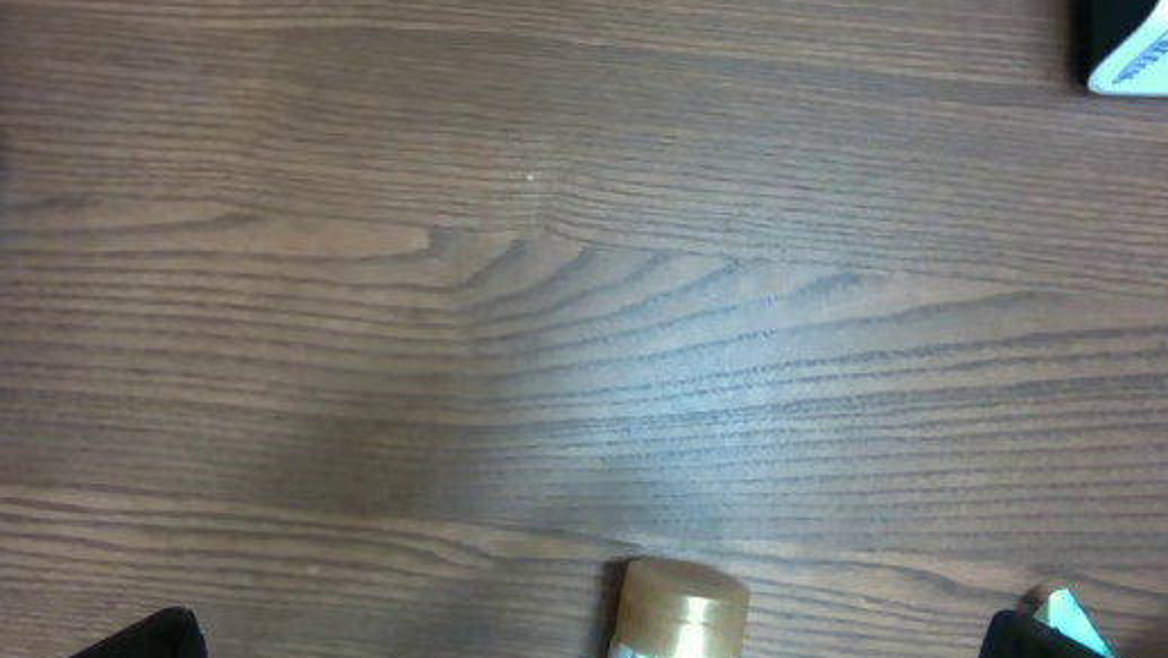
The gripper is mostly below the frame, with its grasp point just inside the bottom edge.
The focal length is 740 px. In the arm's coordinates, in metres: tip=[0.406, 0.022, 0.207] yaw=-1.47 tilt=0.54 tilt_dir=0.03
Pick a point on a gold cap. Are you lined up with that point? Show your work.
Gold cap: pixel (681, 602)
Where the gripper would land: (556, 516)
Offset right in the picture: about 0.045 m
Offset up in the picture: about -0.026 m
Picture right, in the arm's axes = (cos(yaw), sin(yaw)) = (cos(-1.47), sin(-1.47)) = (0.101, -0.995)
Picture up, in the arm's axes = (-sin(yaw), cos(yaw)) = (0.995, 0.101)
Move = offset right * picture right + offset up * picture up = 0.045 * (0.101, -0.995) + (-0.026) * (0.995, 0.101) = (-0.021, -0.047) m
Target = tip + move = (0.406, 0.022) + (-0.021, -0.047) = (0.385, -0.025) m
Distance to move = sqrt((-0.021)^2 + (-0.047)^2) = 0.051 m
Lined up (within 0.02 m)? 0.051 >= 0.02, so no
